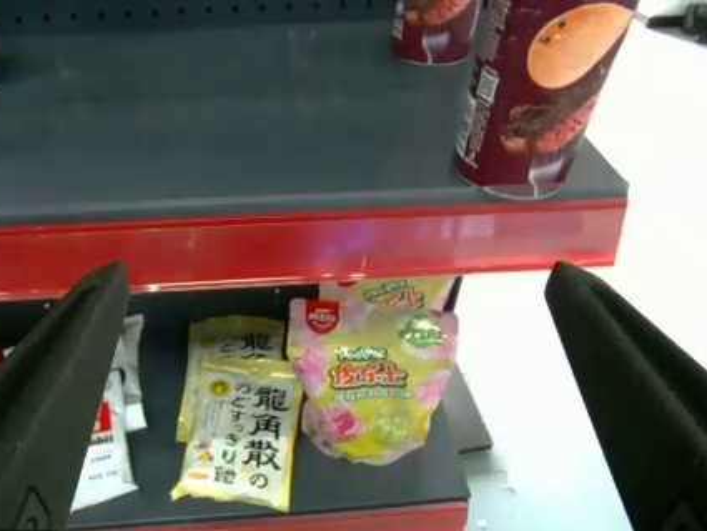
**With only the camera's flash as light, would the red shelf lip receive more flash light than the yellow packet located at column 240, row 448?
a. yes
b. no**
a.

**Camera's view: is leftward or rightward the way to push the yellow packet located at column 240, row 448 so it ends up touching the red shelf lip?
a. leftward
b. rightward**
a.

**Suppose you skip the red shelf lip except when it is farther from the camera than the yellow packet located at column 240, row 448. Do you skip the red shelf lip?
a. yes
b. no**
a.

**With the gripper at the image centre, which of its sides is less likely to bump the red shelf lip, right or left?
a. right
b. left**
a.

